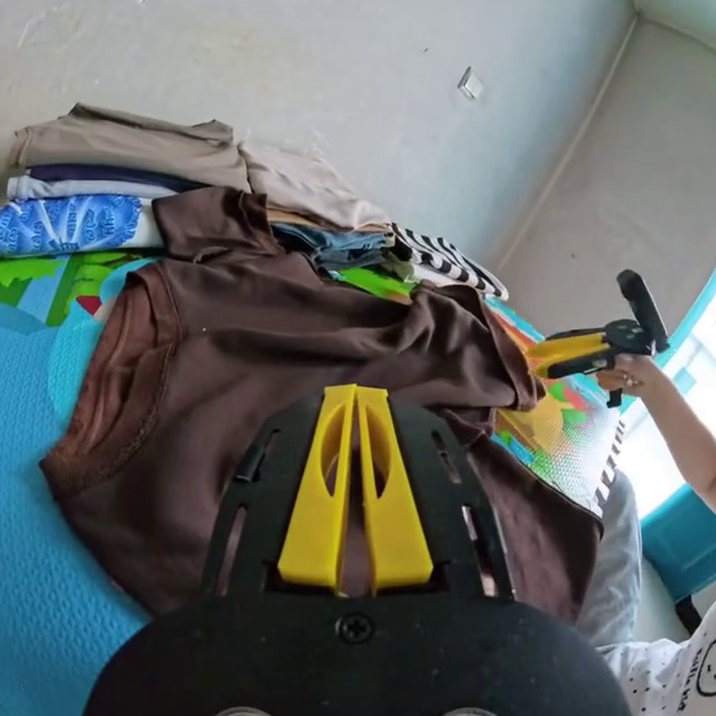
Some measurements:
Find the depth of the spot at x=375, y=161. 44.0 in
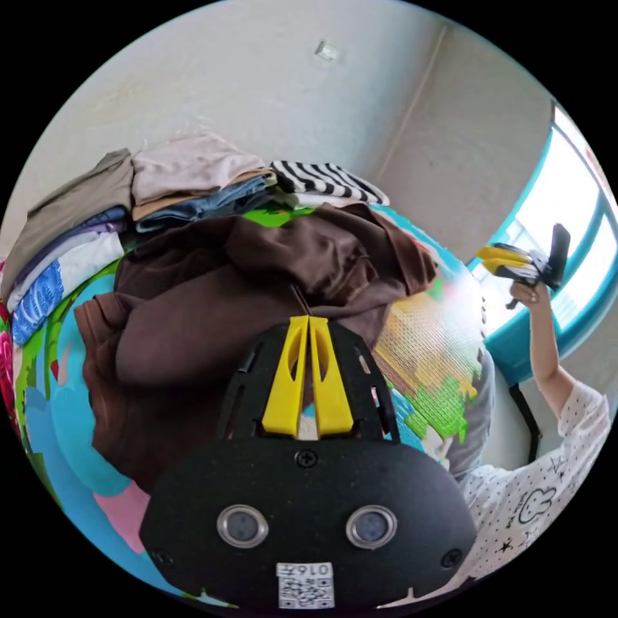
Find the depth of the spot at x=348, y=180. 28.8 in
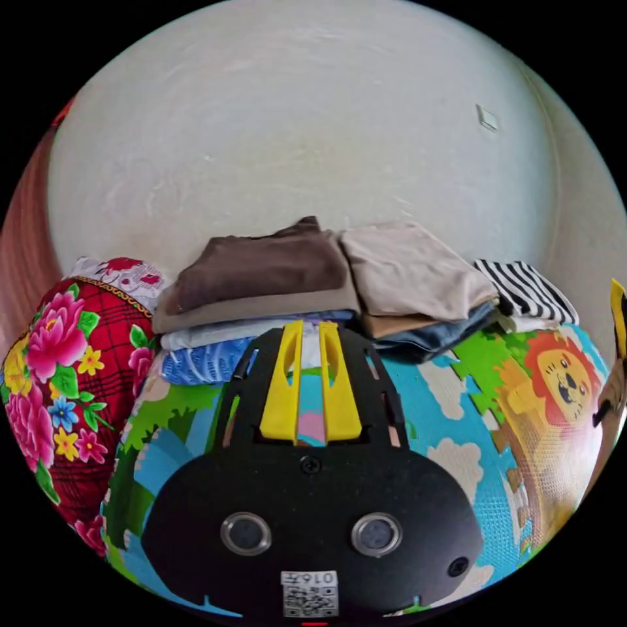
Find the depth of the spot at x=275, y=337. 4.1 in
